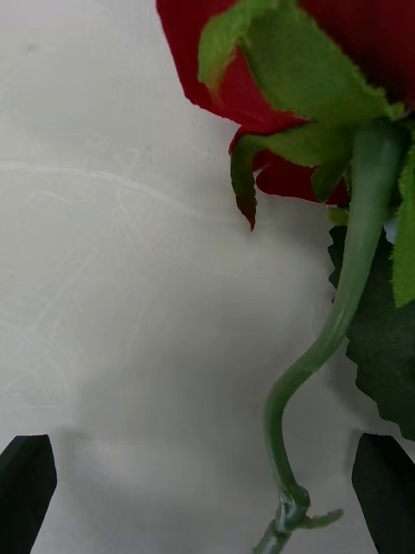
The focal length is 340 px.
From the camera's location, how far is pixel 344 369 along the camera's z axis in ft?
0.35

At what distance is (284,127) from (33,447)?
0.10 meters

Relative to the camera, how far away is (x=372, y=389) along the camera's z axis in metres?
0.08

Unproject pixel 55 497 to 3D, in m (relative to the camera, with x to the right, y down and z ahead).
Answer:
(-0.054, 0.080, 0.121)

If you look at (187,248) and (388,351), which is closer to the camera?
(388,351)

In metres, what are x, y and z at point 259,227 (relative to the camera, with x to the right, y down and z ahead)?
(0.016, -0.015, 0.101)

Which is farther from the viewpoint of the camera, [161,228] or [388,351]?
[161,228]

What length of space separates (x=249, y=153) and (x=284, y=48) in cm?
3.9

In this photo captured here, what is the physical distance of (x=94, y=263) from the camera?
10.6cm

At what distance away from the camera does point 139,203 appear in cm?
10.2

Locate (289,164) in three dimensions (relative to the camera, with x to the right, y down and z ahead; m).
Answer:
(0.022, -0.030, 0.090)

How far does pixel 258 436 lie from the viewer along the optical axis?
112 mm

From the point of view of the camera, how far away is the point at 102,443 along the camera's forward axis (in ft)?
0.38

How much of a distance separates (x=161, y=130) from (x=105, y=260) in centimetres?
4.3

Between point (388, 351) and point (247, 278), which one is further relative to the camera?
point (247, 278)

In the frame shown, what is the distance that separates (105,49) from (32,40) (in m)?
0.02

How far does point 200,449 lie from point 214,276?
6.0cm

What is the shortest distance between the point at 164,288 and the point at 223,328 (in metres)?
0.02

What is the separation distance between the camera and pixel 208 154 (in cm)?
9.9

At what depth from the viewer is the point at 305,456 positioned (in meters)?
0.11

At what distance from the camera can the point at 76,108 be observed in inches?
3.91
